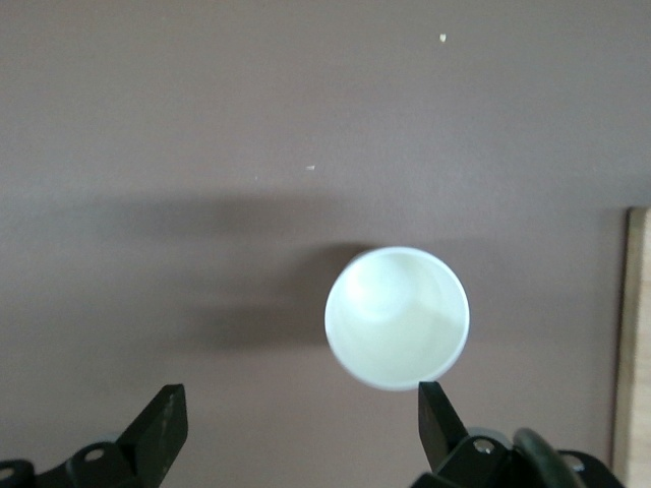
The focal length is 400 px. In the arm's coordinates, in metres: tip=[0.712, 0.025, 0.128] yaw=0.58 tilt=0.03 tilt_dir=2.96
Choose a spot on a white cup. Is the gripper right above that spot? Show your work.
White cup: at (397, 307)
Going straight down, the gripper lands at: (315, 311)
Offset right in the image ≈ 0.058 m
Offset up in the image ≈ 0.004 m
Image right, in the arm's axes = (cos(yaw), sin(yaw)) = (cos(0.58), sin(0.58)) = (0.836, 0.548)
Image up, in the arm's axes = (-sin(yaw), cos(yaw)) = (-0.548, 0.836)
Move = offset right × image right + offset up × image up = 0.058 × (0.836, 0.548) + 0.004 × (-0.548, 0.836) = (0.046, 0.035) m
Goal = tip + move = (0.712, 0.025) + (0.046, 0.035) = (0.758, 0.060) m
Length of the move = √(0.046² + 0.035²) = 0.058 m
Lined up (within 0.02 m)? 0.058 ≥ 0.02, so no
